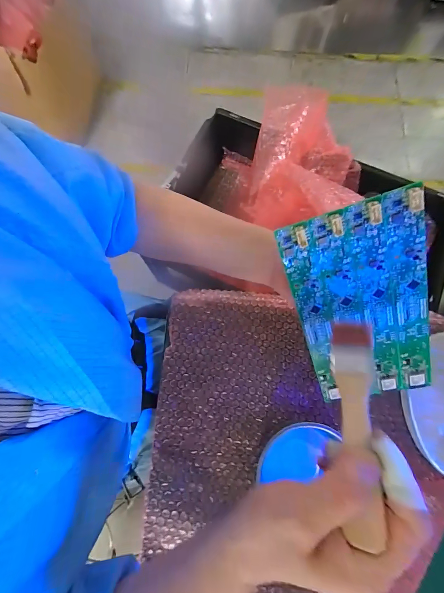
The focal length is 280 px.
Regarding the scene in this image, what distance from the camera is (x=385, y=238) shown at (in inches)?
8.10

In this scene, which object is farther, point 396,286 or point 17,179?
point 396,286

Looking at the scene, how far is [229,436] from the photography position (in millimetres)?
379

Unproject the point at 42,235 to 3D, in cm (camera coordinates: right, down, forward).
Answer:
(-13.3, -4.5, 20.5)

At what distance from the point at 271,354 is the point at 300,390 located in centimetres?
6.4

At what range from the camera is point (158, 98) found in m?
1.742

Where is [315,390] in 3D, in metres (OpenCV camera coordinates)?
(0.135, 0.136, 0.397)

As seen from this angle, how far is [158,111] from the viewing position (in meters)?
1.781

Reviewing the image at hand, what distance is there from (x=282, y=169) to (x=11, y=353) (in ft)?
1.790

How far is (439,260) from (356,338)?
22.47 inches

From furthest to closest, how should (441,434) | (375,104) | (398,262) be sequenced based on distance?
(375,104) > (441,434) > (398,262)

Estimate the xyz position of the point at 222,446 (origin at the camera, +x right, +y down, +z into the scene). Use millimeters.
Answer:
(0, 204, 375)

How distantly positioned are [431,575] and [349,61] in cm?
235.8

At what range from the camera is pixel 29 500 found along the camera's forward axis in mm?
166

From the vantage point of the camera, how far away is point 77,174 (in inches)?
8.90

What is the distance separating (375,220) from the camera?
195mm

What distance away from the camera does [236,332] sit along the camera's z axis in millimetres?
414

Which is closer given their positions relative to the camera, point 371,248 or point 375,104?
point 371,248

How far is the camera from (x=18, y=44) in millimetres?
1044

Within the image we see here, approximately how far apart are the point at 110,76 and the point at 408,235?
208.3 cm

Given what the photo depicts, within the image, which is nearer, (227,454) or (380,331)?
(380,331)

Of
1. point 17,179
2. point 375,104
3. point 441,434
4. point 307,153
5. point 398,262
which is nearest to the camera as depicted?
point 17,179

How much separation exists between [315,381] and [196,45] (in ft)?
7.171
